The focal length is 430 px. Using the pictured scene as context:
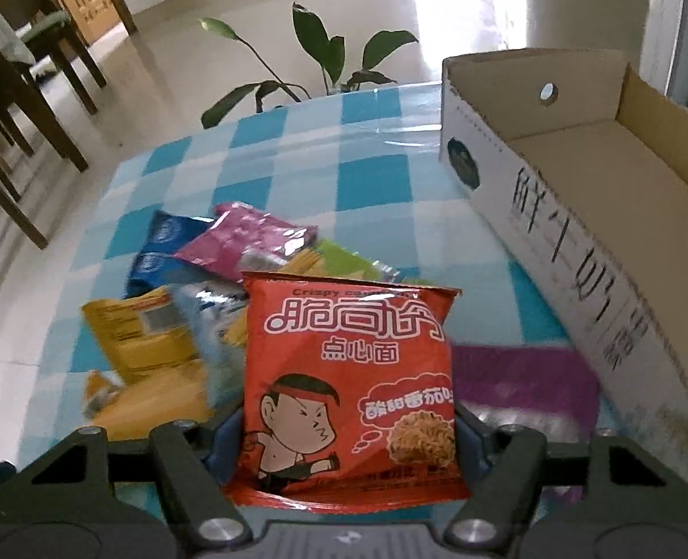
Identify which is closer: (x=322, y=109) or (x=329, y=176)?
(x=329, y=176)

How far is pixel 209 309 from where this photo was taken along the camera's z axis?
0.695 ft

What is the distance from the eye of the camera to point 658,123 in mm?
265

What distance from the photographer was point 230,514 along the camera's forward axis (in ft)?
0.194

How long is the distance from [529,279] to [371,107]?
22.8 cm

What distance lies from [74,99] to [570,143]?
2.223m

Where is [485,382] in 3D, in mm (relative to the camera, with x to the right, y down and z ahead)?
(66, 47, 187)

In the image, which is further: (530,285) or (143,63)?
(143,63)

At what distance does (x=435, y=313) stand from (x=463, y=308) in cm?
9.5

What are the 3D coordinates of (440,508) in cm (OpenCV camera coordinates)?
(4.5, 10.6, 17.6)

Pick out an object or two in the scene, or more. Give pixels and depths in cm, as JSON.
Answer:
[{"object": "plant", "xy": [327, 60], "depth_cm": 67.1}, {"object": "open cardboard box", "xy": [652, 234], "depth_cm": 24.2}, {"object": "red noodle packet", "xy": [350, 359], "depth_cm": 13.4}]

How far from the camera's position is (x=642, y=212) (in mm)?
253

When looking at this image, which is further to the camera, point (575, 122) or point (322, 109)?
point (322, 109)

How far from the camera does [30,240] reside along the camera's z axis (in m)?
0.992

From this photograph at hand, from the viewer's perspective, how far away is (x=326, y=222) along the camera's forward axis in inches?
11.90

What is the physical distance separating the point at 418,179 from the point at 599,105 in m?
0.181

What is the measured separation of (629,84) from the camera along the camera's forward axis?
28.3 centimetres

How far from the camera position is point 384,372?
131 millimetres
